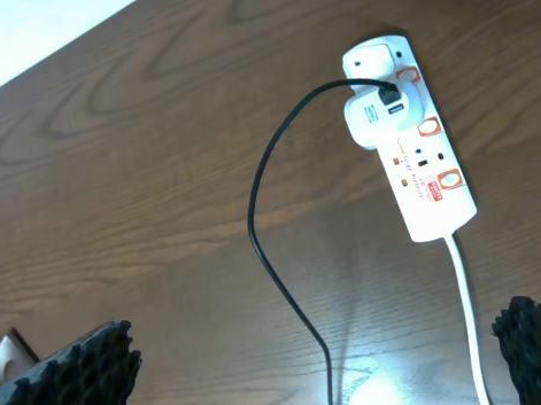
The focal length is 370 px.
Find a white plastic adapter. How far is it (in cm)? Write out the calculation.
Location: (395, 127)
Edges: (361, 44), (442, 236)
Apparent size = sqrt((442 - 361)**2 + (236 - 44)**2) = 208 px
Actual size ~ 20.5 cm
Depth = focal length * actual size / apparent size = 370 * 20.5 / 208 = 36.5 cm
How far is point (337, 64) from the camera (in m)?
0.409
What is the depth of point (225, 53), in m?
0.453
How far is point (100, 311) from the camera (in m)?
0.506
